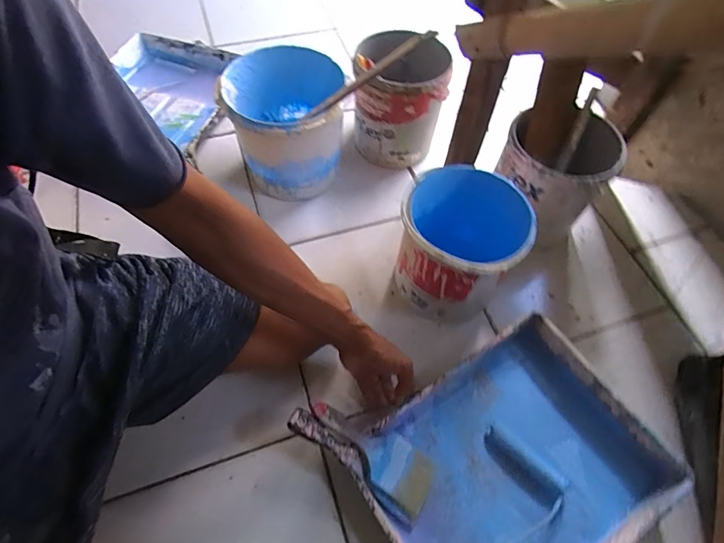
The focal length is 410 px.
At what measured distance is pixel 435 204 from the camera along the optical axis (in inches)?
26.40

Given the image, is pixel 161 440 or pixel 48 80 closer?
pixel 48 80

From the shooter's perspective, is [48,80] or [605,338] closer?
[48,80]

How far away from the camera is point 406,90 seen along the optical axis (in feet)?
2.26

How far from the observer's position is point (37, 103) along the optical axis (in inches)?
8.80

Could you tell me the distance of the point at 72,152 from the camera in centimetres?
25.2

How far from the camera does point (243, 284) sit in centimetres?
41.8

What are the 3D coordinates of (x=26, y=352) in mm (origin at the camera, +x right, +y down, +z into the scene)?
(-257, 62, 317)

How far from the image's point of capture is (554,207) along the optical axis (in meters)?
0.67

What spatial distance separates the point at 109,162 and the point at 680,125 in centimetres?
78.7

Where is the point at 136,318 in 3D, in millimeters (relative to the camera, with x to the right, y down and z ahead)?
(-243, 51, 444)

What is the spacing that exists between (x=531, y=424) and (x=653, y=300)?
1.116 ft

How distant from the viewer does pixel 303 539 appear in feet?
1.77

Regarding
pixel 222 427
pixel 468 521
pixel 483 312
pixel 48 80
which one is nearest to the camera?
pixel 48 80

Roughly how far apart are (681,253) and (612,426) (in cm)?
38.5

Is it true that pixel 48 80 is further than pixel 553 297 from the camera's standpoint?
No

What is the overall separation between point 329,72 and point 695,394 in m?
0.75

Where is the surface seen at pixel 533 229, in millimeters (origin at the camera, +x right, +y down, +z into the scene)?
(232, -57, 560)

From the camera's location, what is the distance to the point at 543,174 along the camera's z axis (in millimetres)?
611

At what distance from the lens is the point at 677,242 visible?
0.77 metres

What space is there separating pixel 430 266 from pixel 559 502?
1.122 ft

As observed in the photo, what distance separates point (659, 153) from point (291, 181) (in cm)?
64.5

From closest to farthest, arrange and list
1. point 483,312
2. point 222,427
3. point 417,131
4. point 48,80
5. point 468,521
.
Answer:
point 48,80
point 468,521
point 222,427
point 483,312
point 417,131
